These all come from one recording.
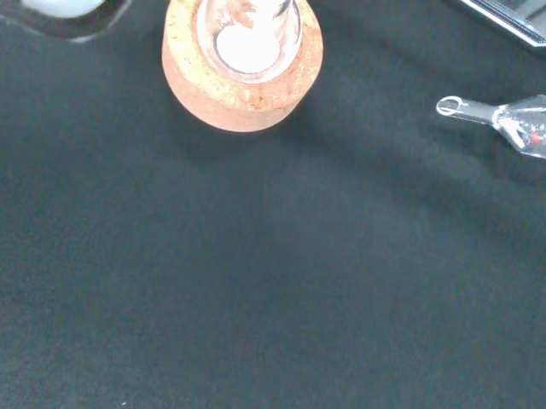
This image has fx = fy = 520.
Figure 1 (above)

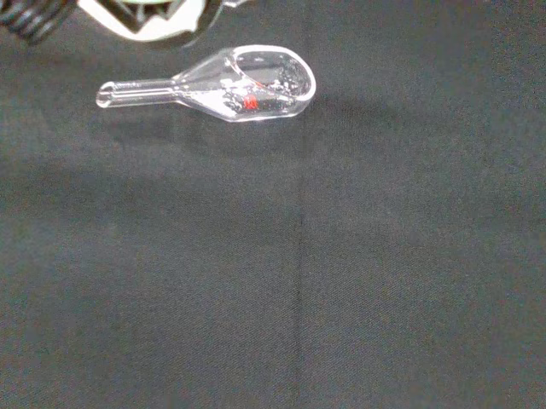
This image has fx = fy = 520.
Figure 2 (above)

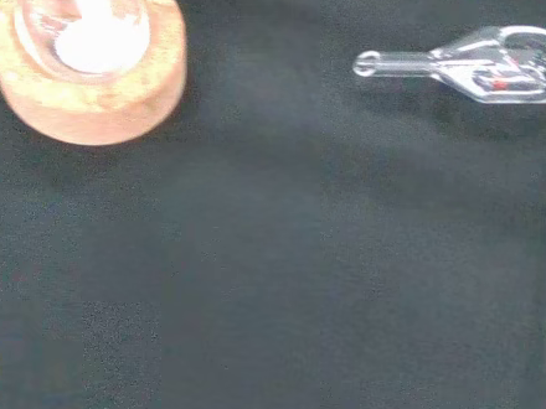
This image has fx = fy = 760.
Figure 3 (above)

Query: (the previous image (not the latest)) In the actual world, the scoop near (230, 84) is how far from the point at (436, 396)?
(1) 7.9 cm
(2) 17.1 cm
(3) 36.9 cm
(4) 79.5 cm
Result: 2
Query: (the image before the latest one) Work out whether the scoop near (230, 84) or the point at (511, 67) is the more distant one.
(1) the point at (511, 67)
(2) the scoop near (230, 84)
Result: 1
